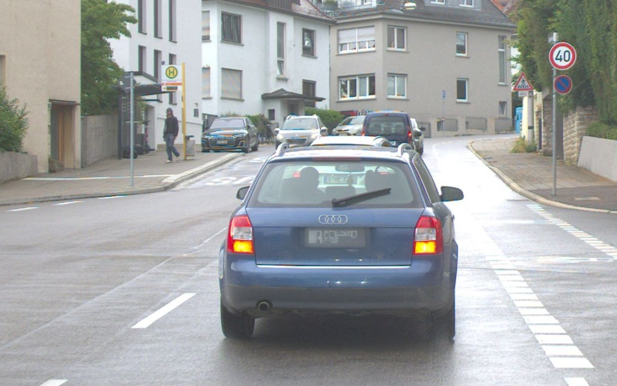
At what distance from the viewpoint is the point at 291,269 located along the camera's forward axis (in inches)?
468

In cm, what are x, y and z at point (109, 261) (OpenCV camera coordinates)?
(-245, 83, 2187)

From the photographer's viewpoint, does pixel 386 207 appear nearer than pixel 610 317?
Yes

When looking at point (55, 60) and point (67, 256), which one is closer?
point (67, 256)

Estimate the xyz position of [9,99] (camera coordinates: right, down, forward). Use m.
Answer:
(-8.19, -2.53, 48.63)

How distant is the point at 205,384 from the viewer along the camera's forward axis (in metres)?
11.0

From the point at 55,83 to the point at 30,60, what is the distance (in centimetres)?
134

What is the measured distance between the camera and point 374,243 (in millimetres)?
11851

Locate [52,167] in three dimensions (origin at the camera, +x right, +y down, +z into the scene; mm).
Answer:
(-7580, -732, 52645)

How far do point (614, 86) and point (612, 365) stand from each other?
125 ft

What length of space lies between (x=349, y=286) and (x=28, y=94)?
1620 inches

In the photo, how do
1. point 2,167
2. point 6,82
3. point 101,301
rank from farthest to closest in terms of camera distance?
point 6,82 > point 2,167 > point 101,301

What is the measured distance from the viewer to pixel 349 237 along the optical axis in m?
11.8

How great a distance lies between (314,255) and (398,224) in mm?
619

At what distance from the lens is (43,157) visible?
169 ft

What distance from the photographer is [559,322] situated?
14.6 m

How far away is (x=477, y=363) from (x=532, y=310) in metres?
3.67

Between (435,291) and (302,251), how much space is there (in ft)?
3.12

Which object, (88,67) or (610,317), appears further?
(88,67)

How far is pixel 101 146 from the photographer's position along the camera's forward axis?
199ft

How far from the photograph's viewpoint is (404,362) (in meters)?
12.1

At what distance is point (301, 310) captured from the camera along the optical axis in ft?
38.8

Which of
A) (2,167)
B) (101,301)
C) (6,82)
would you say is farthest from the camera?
(6,82)
